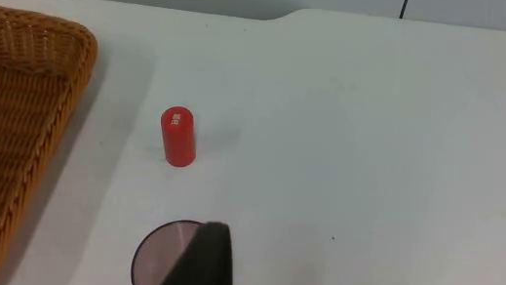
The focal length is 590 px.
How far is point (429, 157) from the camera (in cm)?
58.8
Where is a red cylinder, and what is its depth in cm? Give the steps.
Position in the image: (177, 121)
Opposite edges: (163, 137), (194, 135)
Apparent size = √((194 - 163)² + (137 - 135)²) = 31 px
Physical size ≈ 2.8 cm
Distance from the camera = focal length × physical size / apparent size = 590 × 2.8 / 31 = 53.3 cm
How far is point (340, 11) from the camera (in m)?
0.71
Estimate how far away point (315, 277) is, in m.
0.51
